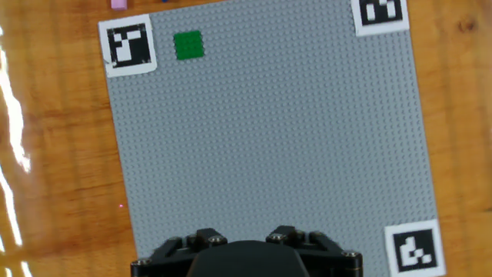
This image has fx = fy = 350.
If I want a cropped picture showing the green block at (188, 43) without the grey baseplate, should I cut from the left or right side? right
To crop the grey baseplate out of the photo while keeping the green block at (188, 43), which edge should you trim from: top or bottom? bottom
Is a rightward move in the image the correct choice for getting from the green block at (188, 43) to the grey baseplate? yes
